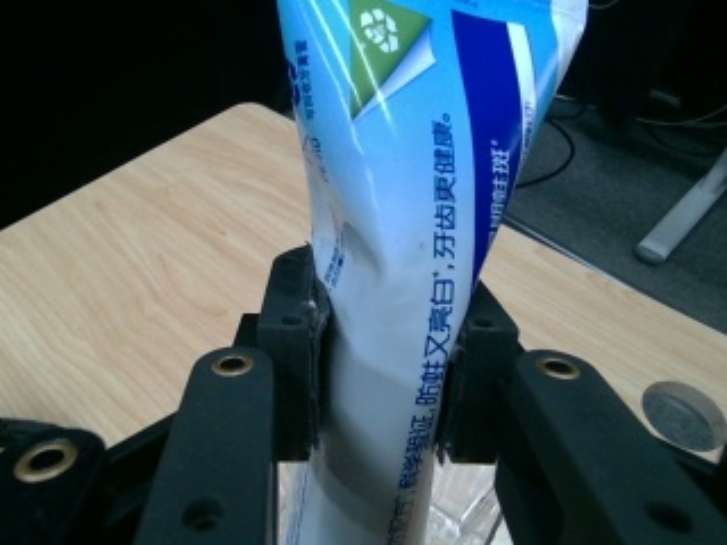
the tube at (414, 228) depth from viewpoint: 7.3 centimeters
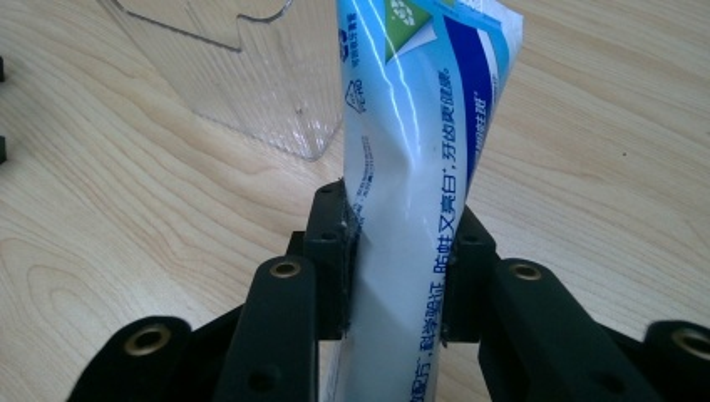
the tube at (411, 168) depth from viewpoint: 7.2 centimeters
